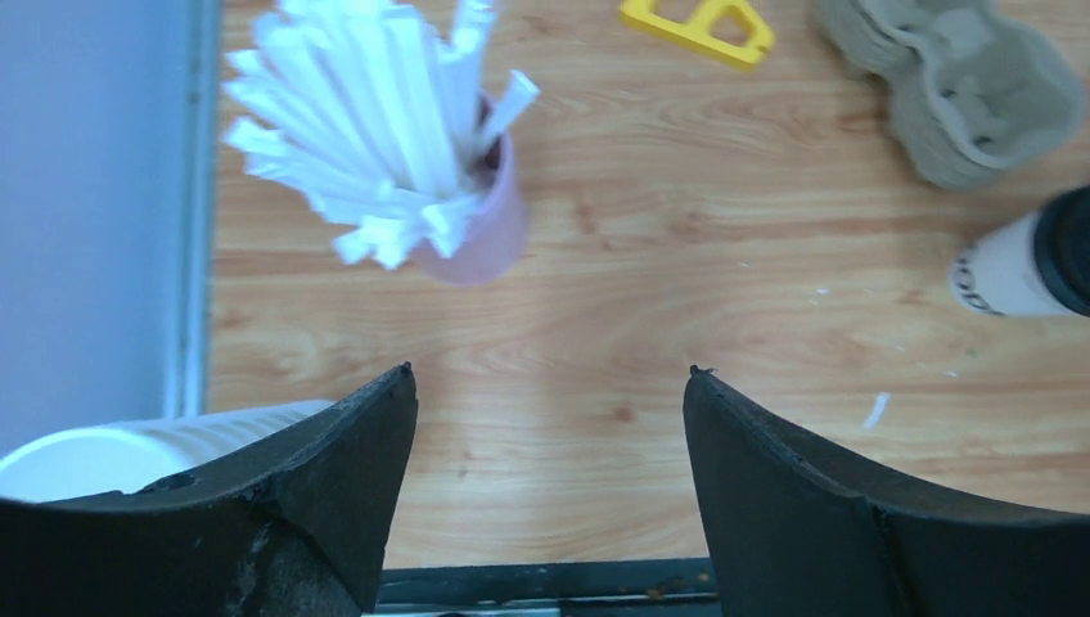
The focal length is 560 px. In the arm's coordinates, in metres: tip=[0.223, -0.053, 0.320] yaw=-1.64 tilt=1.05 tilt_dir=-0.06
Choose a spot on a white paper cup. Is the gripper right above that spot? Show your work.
White paper cup: at (54, 465)
Going straight down, the gripper lands at: (553, 394)
Offset right in the image ≈ -0.180 m
Offset up in the image ≈ -0.032 m
Image right, in the arm's axes = (cos(yaw), sin(yaw)) = (cos(-1.64), sin(-1.64)) = (-0.069, -0.998)
Image up, in the arm's axes = (-sin(yaw), cos(yaw)) = (0.998, -0.069)
Move = offset right * image right + offset up * image up = -0.180 * (-0.069, -0.998) + (-0.032) * (0.998, -0.069) = (-0.020, 0.182) m
Target = tip + move = (0.223, -0.053) + (-0.020, 0.182) = (0.203, 0.129) m
Length of the move = sqrt((-0.020)^2 + 0.182^2) = 0.183 m
Lined up (within 0.02 m)? 0.183 >= 0.02, so no
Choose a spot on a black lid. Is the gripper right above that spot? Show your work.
Black lid: at (1061, 238)
Going straight down, the gripper lands at: (553, 394)
Offset right in the image ≈ 0.324 m
Offset up in the image ≈ 0.100 m
Image right, in the arm's axes = (cos(yaw), sin(yaw)) = (cos(-1.64), sin(-1.64)) = (-0.069, -0.998)
Image up, in the arm's axes = (-sin(yaw), cos(yaw)) = (0.998, -0.069)
Move = offset right * image right + offset up * image up = 0.324 * (-0.069, -0.998) + 0.100 * (0.998, -0.069) = (0.077, -0.330) m
Target = tip + move = (0.223, -0.053) + (0.077, -0.330) = (0.300, -0.383) m
Length of the move = sqrt(0.077^2 + (-0.330)^2) = 0.339 m
Lined up (within 0.02 m)? 0.339 >= 0.02, so no
